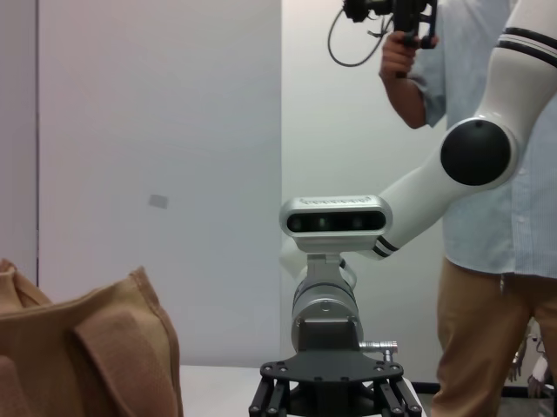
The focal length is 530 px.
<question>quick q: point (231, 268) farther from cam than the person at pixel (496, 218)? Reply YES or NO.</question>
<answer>NO</answer>
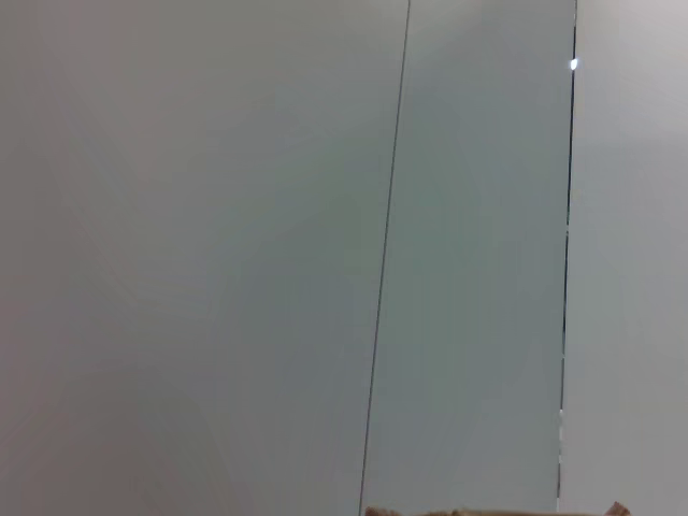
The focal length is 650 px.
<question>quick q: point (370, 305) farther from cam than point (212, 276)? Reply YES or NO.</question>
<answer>YES</answer>
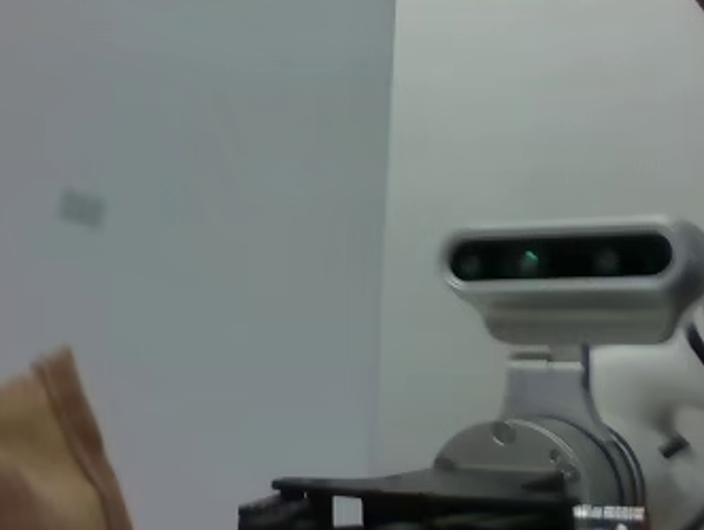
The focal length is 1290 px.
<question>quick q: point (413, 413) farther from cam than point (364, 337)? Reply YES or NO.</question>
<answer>YES</answer>
